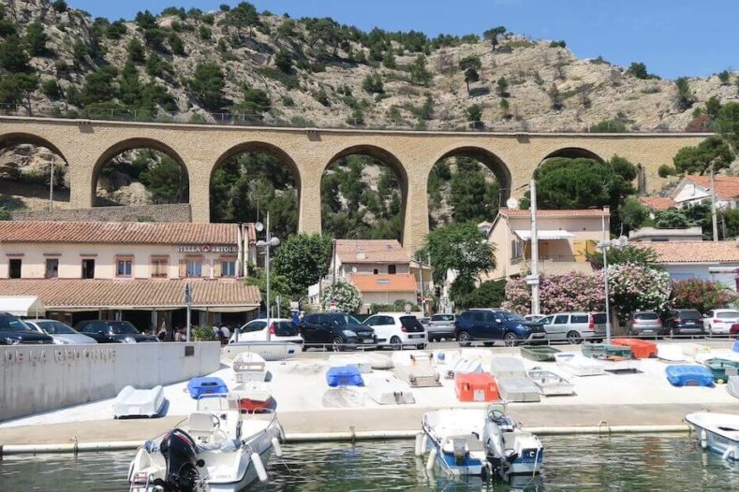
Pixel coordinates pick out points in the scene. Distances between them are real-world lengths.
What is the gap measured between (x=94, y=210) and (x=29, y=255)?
1903 centimetres

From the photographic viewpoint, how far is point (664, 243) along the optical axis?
47912mm

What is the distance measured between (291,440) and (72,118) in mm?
54679

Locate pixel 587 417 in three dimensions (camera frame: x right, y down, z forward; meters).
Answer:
(5.36, 4.22, 19.12)

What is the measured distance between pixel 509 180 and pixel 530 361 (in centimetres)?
4753

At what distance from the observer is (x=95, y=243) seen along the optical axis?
39470 millimetres

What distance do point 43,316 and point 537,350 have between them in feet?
71.3

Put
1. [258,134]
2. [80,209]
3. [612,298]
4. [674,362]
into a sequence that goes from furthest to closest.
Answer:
[258,134]
[80,209]
[612,298]
[674,362]

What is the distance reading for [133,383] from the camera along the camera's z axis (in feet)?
76.6

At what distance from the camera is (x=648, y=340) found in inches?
1307

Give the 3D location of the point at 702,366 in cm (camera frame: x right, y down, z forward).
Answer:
(1027, 372, 2402)

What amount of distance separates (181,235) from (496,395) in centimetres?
2397

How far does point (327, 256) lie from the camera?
60.0 m

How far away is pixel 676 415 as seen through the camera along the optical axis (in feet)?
63.2

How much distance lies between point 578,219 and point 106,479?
38.9m

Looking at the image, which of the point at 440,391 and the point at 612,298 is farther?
the point at 612,298

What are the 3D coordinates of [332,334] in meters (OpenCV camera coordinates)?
(-1.52, 3.69, 32.52)

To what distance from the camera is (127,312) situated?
37.8 m

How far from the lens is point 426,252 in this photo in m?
58.1

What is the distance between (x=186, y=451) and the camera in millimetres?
12833

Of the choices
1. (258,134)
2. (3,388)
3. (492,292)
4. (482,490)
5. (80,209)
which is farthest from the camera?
(258,134)

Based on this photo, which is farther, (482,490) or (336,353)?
(336,353)

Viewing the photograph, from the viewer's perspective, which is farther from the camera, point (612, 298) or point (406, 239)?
point (406, 239)
